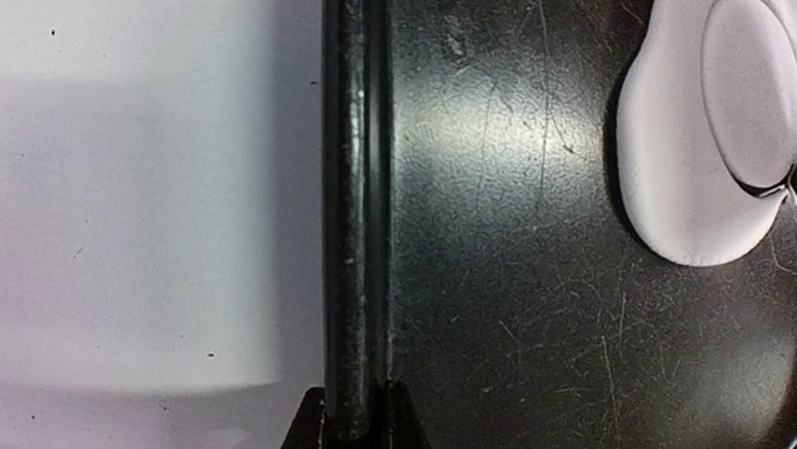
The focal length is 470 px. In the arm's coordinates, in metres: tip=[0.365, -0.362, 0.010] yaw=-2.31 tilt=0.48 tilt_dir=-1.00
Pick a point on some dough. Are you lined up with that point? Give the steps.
Dough: at (656, 163)
Where the gripper would land: (351, 406)
Gap right in the picture ~ 0.077 m
Gap up in the picture ~ 0.053 m
Picture right, in the arm's axes = (cos(yaw), sin(yaw)) = (cos(-2.31), sin(-2.31)) = (-0.674, -0.739)
Picture up, in the arm's axes = (-sin(yaw), cos(yaw)) = (0.739, -0.674)
Move = gap right * picture right + gap up * picture up = 0.077 * (-0.674, -0.739) + 0.053 * (0.739, -0.674) = (-0.013, -0.093) m
Goal = tip + move = (0.365, -0.362) + (-0.013, -0.093) = (0.352, -0.455) m
Length of the move = sqrt((-0.013)**2 + (-0.093)**2) = 0.094 m
Lined up (within 0.02 m)? 0.094 >= 0.02, so no
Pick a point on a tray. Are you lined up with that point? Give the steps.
Tray: at (353, 115)
Where the gripper would land: (351, 406)
Gap right in the picture ~ -0.002 m
Gap up in the picture ~ 0.060 m
Picture right, in the arm's axes = (cos(yaw), sin(yaw)) = (cos(-2.31), sin(-2.31)) = (-0.674, -0.739)
Picture up, in the arm's axes = (-sin(yaw), cos(yaw)) = (0.739, -0.674)
Move = gap right * picture right + gap up * picture up = -0.002 * (-0.674, -0.739) + 0.060 * (0.739, -0.674) = (0.046, -0.039) m
Goal = tip + move = (0.365, -0.362) + (0.046, -0.039) = (0.411, -0.401) m
Length of the move = sqrt(0.046**2 + (-0.039)**2) = 0.060 m
Lined up (within 0.02 m)? 0.060 >= 0.02, so no
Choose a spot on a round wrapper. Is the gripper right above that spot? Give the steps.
Round wrapper: at (753, 80)
Where the gripper would land: (351, 406)
Gap right in the picture ~ 0.122 m
Gap up in the picture ~ 0.079 m
Picture right, in the arm's axes = (cos(yaw), sin(yaw)) = (cos(-2.31), sin(-2.31)) = (-0.674, -0.739)
Picture up, in the arm's axes = (-sin(yaw), cos(yaw)) = (0.739, -0.674)
Move = gap right * picture right + gap up * picture up = 0.122 * (-0.674, -0.739) + 0.079 * (0.739, -0.674) = (-0.024, -0.143) m
Goal = tip + move = (0.365, -0.362) + (-0.024, -0.143) = (0.341, -0.505) m
Length of the move = sqrt((-0.024)**2 + (-0.143)**2) = 0.145 m
Lined up (within 0.02 m)? 0.145 >= 0.02, so no
